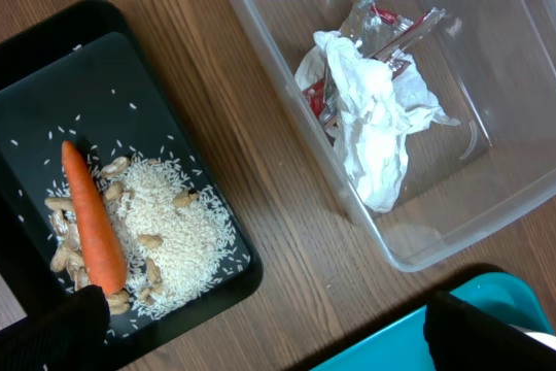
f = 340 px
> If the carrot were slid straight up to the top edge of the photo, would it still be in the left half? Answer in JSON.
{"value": "yes"}
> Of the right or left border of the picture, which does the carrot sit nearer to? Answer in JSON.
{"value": "left"}
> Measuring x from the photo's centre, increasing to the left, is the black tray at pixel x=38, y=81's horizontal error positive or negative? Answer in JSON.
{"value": "positive"}
